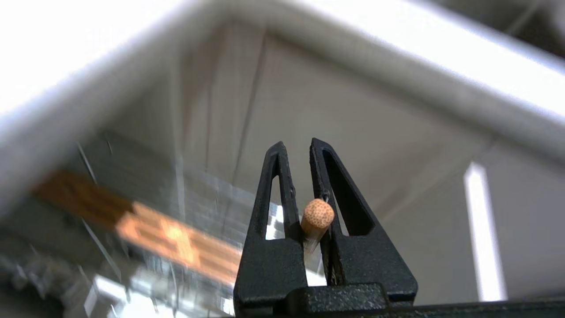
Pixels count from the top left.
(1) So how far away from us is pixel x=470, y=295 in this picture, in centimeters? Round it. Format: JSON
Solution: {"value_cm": 66}
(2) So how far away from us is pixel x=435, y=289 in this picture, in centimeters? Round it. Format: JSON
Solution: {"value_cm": 69}
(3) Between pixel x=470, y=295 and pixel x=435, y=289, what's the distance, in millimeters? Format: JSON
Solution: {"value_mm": 71}
